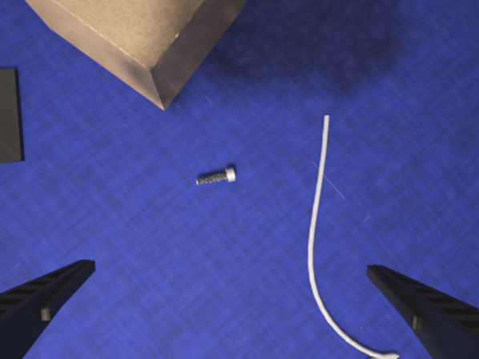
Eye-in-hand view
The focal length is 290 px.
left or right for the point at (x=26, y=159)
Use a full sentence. Horizontally, the point at (x=26, y=159) is offset from the gripper to the left.
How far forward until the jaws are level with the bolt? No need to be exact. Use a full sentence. Looking down the gripper's axis, the fingertips are behind the bolt by 0.14m.
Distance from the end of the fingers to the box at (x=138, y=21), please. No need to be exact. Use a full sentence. The gap between the jaw tips and the box at (x=138, y=21) is about 0.15m.
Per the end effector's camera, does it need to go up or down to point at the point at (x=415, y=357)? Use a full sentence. To point right at the point at (x=415, y=357), the image-frame shift for the gripper is down.
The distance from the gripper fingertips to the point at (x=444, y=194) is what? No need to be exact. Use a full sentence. The point at (x=444, y=194) is located 0.27m from the end effector's fingertips.
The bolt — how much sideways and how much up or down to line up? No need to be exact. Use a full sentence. To center the bolt on the tool axis, the gripper moves 0.01m left and 0.01m up.
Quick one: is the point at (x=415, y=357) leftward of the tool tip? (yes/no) No
